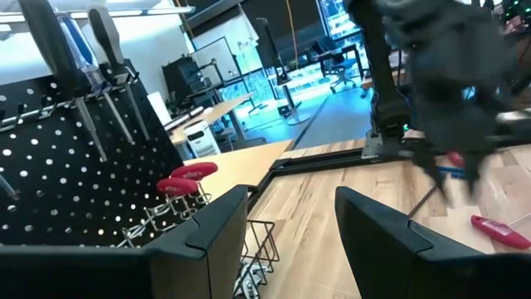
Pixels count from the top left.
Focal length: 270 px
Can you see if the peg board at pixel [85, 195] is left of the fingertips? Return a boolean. True
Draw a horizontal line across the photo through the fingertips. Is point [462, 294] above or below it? Below.
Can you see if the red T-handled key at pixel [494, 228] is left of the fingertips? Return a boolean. False
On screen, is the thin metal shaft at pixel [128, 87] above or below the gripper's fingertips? Above.
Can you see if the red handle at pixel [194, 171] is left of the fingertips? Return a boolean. True
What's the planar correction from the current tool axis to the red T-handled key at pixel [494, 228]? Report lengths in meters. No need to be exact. Right by 0.33m, down by 0.19m.
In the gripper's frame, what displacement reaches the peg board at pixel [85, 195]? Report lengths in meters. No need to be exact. Left by 0.24m, down by 0.11m, forward by 0.19m.
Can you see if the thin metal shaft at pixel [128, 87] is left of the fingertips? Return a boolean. True
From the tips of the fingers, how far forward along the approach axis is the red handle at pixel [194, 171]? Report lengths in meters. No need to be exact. 0.28m.
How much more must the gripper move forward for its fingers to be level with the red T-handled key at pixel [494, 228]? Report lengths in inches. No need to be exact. 9in.
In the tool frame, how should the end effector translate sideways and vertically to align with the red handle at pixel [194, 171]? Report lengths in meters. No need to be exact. Left by 0.12m, down by 0.11m.
